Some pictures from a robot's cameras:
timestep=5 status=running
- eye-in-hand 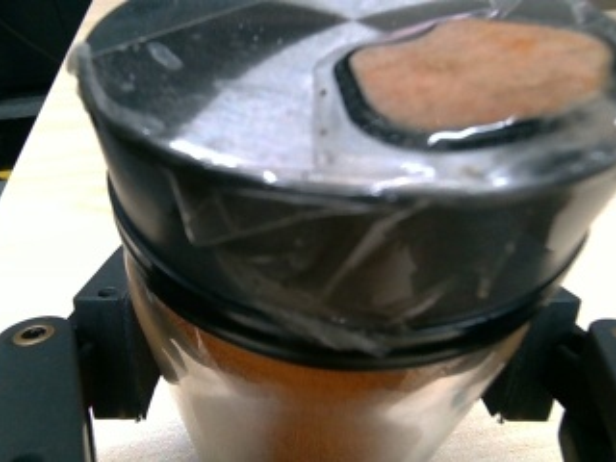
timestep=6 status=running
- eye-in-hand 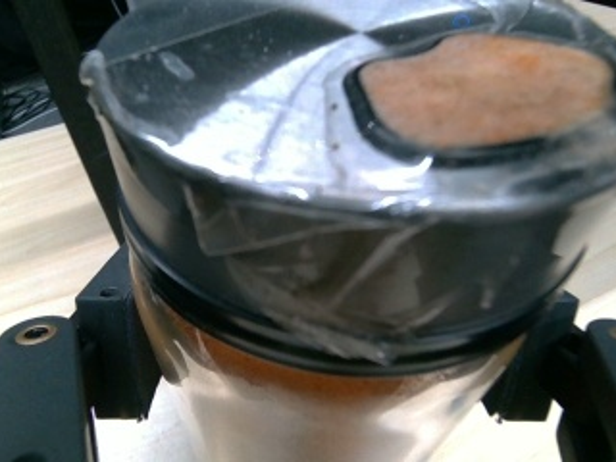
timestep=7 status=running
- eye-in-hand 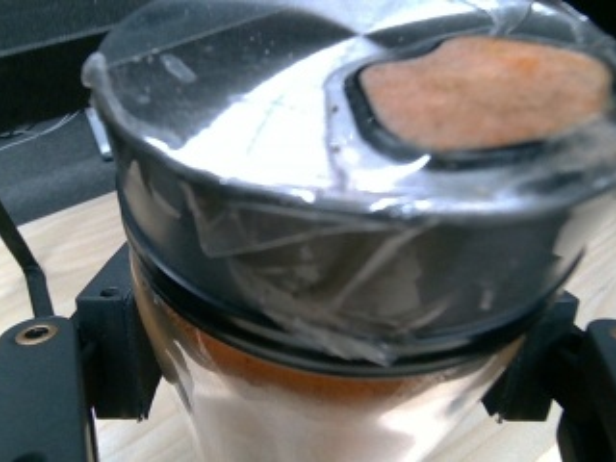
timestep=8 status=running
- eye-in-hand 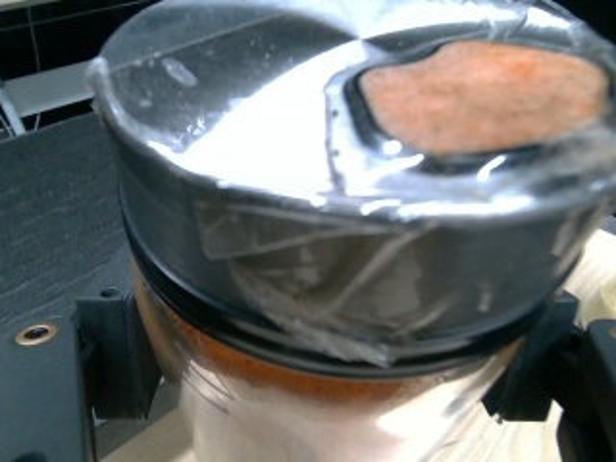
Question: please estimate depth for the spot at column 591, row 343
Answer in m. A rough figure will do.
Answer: 0.07

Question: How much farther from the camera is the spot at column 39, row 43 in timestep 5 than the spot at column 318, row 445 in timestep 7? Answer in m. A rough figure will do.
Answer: 1.16

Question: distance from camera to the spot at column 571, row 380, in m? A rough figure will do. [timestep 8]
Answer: 0.07

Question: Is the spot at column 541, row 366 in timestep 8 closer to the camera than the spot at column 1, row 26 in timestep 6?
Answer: yes

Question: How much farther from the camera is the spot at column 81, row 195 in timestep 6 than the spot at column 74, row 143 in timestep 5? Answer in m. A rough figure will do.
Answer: 0.07

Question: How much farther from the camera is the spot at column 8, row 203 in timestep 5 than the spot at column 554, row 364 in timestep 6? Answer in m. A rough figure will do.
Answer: 0.14

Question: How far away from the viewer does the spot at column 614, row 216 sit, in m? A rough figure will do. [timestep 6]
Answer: 0.30

